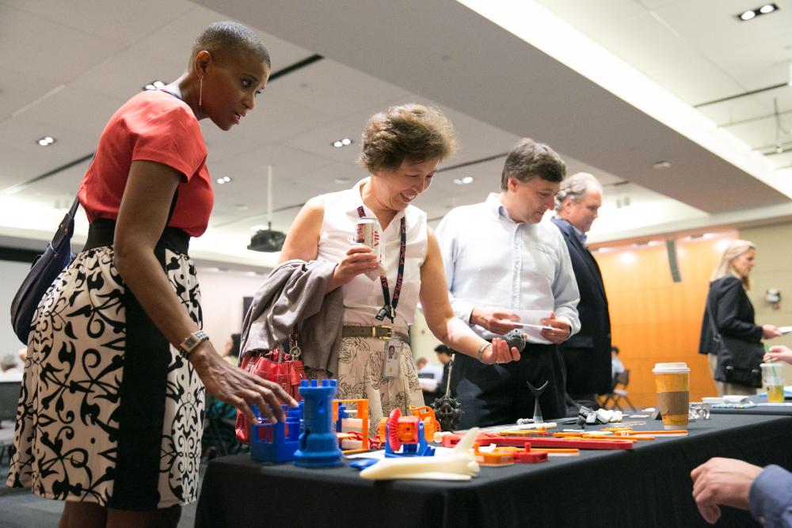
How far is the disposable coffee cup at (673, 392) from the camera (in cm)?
160.5
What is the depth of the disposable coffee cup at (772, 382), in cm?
254.5
